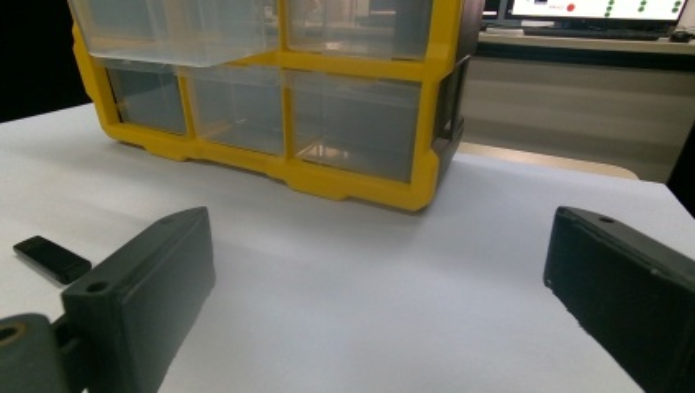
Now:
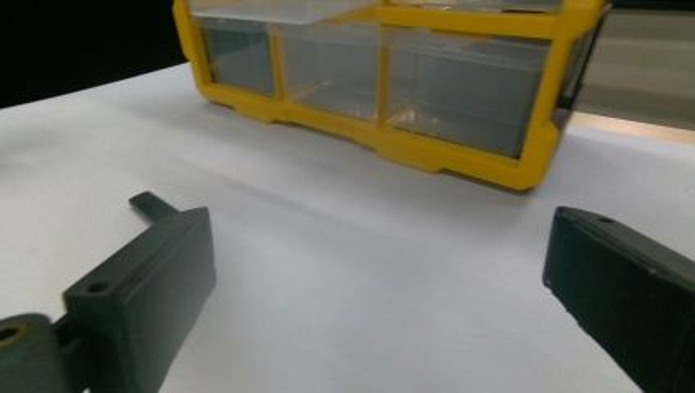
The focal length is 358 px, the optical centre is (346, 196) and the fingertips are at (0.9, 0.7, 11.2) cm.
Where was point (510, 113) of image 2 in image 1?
[400, 144]
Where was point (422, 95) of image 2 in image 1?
[328, 131]
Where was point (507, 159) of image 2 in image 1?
[400, 184]
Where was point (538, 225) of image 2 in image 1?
[432, 240]
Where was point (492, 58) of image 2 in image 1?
[377, 96]
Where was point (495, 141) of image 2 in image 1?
[391, 169]
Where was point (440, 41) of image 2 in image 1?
[334, 83]
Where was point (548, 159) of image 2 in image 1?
[435, 182]
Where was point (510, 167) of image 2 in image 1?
[404, 191]
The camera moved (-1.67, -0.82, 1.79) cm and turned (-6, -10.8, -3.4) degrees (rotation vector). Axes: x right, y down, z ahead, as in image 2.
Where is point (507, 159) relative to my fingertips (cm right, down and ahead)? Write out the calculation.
Same point in image 1: (400, 184)
Lens distortion: small
Without the rotation = (400, 184) rotated by (6, 10.8, 3.4) degrees = (475, 150)
Parallax in x = 475 − 507 = -32 px
Pixels from centre = 475 − 346 = 129 px
Depth = (focal length × move right − pixels from centre × move ahead) ÷ parallax = (358 × (-1.67) − 129 × 1.79) ÷ (-32) = (-597.86 − 230.91) ÷ (-32) = -828.77 ÷ (-32) = 25.9 cm
Right of the camera = (x − centre x) × depth ÷ focal length = (507 − 346) × 25.9 ÷ 358 = 11.6 cm
Down from the camera = (y − centre y) × depth ÷ focal length = (159 − 196) × 25.9 ÷ 358 = -2.7 cm
Offset = (right, down, depth) − fingertips = (11.6, -2.7, 25.9) − (0.9, 0.7, 11.2) = (10.7, -3.4, 14.7) cm
Would the fingertips close on that exact spot? no
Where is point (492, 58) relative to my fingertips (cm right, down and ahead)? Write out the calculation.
Same point in image 1: (377, 96)
Lens distortion: small
Without the rotation = (377, 96) rotated by (6, 10.8, 3.4) degrees = (457, 54)
Parallax in x = 457 − 492 = -35 px
Pixels from centre = 457 − 346 = 111 px
Depth = (focal length × move right − pixels from centre × move ahead) ÷ parallax = (358 × (-1.67) − 111 × 1.79) ÷ (-35) = (-597.86 − 198.69) ÷ (-35) = -796.55 ÷ (-35) = 22.8 cm
Right of the camera ≈ 9.4 cm
Down from the camera ≈ -8.9 cm
Offset = (right, down, depth) − fingertips = (9.4, -8.9, 22.8) − (0.9, 0.7, 11.2) = (8.5, -9.6, 11.6) cm
Would the fingertips close on that exact spot? no
